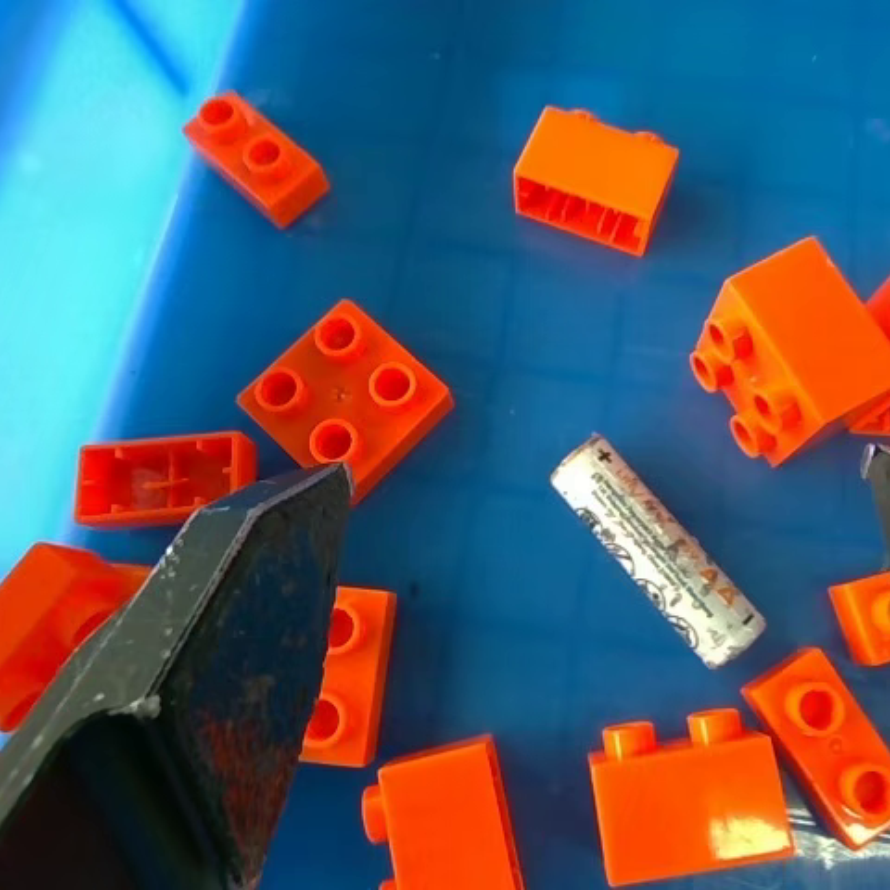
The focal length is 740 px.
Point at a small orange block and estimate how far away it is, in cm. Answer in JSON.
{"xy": [588, 177], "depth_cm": 15.1}
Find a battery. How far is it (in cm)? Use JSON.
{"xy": [716, 620], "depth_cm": 13.0}
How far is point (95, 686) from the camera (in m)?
0.057
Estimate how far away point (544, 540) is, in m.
0.144
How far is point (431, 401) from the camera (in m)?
0.144
